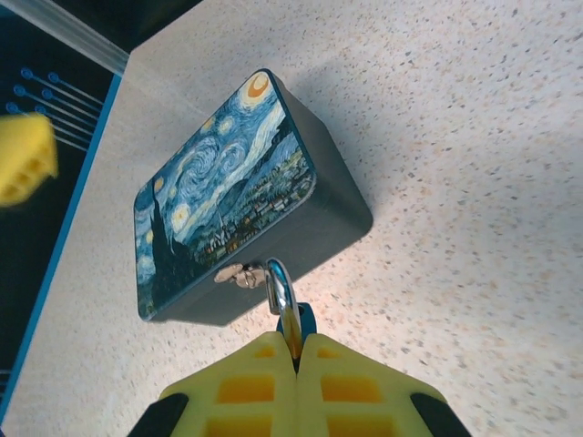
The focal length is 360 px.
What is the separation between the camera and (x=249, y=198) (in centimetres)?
22.4

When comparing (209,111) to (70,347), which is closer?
(209,111)

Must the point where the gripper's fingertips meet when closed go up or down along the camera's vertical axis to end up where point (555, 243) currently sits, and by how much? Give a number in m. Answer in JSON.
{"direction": "up", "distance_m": 0.024}

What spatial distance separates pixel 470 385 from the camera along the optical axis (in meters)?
0.18

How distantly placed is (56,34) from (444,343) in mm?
849

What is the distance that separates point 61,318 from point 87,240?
0.12 m

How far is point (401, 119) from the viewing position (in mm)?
262

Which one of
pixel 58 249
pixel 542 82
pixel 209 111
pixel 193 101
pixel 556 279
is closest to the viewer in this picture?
pixel 556 279

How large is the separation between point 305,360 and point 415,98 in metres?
0.24

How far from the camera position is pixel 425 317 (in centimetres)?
20.8

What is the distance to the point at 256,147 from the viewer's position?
0.23 metres

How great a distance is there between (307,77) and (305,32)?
63 millimetres

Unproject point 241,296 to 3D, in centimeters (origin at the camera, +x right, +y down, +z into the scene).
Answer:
(-3.8, 5.6, 26.9)

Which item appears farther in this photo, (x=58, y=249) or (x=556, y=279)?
(x=58, y=249)

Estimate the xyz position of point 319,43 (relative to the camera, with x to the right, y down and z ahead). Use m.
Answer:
(0.026, -0.177, 0.350)

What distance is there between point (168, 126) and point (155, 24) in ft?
1.00

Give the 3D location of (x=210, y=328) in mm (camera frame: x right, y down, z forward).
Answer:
(-73, 95, 319)

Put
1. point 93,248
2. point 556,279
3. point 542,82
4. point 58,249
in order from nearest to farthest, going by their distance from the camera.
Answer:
point 556,279
point 542,82
point 93,248
point 58,249

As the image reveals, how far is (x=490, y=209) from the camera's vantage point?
0.670 feet

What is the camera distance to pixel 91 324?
46.5cm

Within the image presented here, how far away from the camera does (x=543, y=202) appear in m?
0.19

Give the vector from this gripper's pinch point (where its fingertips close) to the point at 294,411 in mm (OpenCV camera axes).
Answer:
(-1, -4, -35)

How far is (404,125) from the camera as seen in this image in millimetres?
259

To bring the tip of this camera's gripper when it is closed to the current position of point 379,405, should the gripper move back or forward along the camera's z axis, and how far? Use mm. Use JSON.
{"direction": "back", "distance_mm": 33}

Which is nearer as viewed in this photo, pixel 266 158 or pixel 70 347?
pixel 266 158

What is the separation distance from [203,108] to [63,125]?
1.384 feet

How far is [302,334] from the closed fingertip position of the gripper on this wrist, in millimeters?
5
